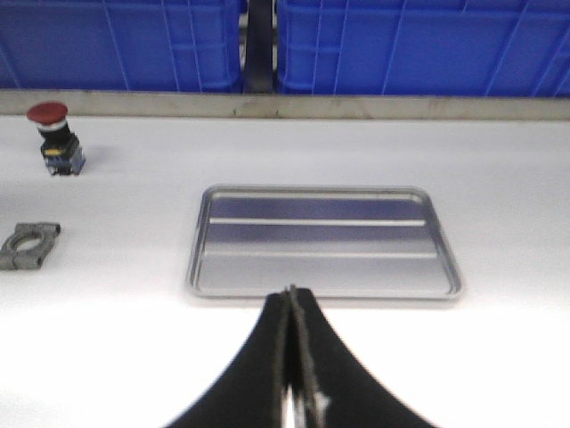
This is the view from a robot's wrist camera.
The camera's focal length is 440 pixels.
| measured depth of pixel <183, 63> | 54.7 cm |
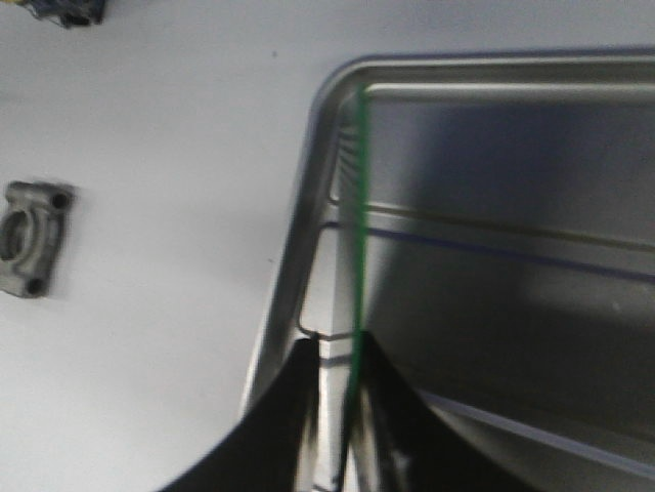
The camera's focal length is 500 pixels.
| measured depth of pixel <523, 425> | 13.2 cm |
